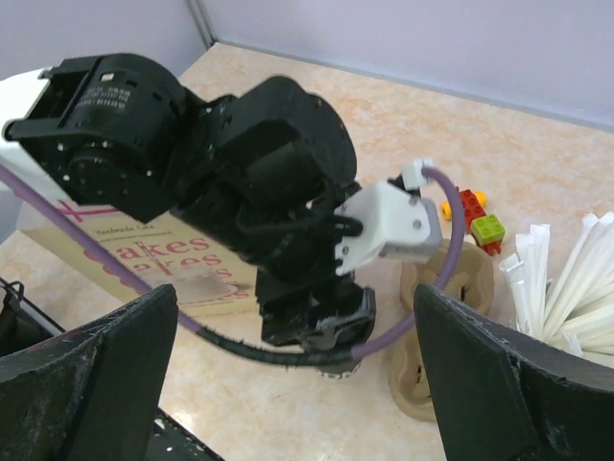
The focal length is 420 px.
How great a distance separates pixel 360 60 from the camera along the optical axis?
2.861 ft

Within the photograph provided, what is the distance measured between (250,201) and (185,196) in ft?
0.13

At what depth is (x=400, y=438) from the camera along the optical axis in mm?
474

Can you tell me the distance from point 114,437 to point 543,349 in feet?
0.33

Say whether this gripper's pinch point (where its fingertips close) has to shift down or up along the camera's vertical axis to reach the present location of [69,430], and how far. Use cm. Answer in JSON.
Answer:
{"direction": "down", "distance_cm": 1.7}

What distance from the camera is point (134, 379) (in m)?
0.11

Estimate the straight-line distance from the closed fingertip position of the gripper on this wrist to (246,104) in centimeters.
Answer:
12.0

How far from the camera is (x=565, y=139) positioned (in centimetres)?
67.2

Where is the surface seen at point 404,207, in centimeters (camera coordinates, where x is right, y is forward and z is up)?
(6.5, 27.8, 1.5)

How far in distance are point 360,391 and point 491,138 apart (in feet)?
1.54

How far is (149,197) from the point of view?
0.23 m

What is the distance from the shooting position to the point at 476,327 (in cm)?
10.0

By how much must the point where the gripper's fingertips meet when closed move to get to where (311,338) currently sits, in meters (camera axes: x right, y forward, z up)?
(0.008, 0.178, -0.064)

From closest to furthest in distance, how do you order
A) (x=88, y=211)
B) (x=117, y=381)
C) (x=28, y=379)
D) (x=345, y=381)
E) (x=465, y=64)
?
1. (x=28, y=379)
2. (x=117, y=381)
3. (x=88, y=211)
4. (x=345, y=381)
5. (x=465, y=64)

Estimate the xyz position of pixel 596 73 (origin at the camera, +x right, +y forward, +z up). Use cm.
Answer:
(45.1, 64.2, 24.5)

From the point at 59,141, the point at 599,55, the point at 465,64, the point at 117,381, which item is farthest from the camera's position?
the point at 465,64

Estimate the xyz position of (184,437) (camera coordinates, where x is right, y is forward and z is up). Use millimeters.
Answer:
(-155, 518, -261)

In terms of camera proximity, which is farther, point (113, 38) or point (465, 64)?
point (113, 38)

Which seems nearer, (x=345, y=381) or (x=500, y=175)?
(x=345, y=381)

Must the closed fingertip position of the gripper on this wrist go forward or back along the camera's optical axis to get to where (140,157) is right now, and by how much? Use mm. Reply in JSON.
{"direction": "forward", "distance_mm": 62}

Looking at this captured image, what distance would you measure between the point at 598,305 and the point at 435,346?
0.33 metres

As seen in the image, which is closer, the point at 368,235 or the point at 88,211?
the point at 368,235

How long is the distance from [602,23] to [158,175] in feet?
2.22

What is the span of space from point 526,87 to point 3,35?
0.92 m

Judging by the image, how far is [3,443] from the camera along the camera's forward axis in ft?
0.20

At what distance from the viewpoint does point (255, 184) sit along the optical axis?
0.23m

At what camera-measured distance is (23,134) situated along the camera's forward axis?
0.21 metres
